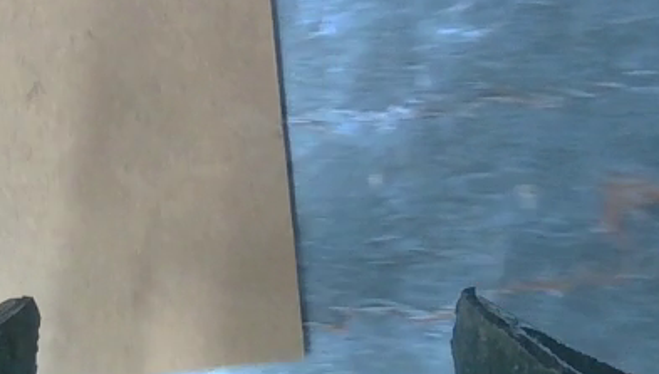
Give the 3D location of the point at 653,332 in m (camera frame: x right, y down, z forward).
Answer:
(0.068, 0.031, 0.159)

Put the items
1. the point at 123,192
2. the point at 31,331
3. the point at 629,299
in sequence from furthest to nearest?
1. the point at 123,192
2. the point at 629,299
3. the point at 31,331

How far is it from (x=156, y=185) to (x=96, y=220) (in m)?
0.020

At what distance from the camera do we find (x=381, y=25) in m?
0.166

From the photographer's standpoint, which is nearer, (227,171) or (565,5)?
(565,5)

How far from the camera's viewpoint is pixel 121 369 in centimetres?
19.3

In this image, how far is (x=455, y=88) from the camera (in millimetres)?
164

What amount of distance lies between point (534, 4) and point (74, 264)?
12.8 centimetres

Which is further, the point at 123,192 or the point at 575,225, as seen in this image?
the point at 123,192

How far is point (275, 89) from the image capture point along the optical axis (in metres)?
0.173

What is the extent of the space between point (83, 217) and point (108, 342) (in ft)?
0.118

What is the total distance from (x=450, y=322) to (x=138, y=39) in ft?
0.329

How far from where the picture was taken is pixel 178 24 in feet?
0.568

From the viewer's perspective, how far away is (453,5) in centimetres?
16.2

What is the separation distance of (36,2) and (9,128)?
0.107 ft

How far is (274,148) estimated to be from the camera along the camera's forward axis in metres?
0.175

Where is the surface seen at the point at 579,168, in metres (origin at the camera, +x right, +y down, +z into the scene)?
(0.052, -0.004, 0.159)

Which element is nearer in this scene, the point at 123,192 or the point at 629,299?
the point at 629,299

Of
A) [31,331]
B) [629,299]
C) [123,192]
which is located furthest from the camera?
[123,192]

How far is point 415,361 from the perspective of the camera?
0.567ft

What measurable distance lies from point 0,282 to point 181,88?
71 millimetres

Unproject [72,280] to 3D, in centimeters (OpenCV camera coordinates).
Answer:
(-7.0, 2.5, 18.9)

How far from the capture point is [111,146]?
180 millimetres
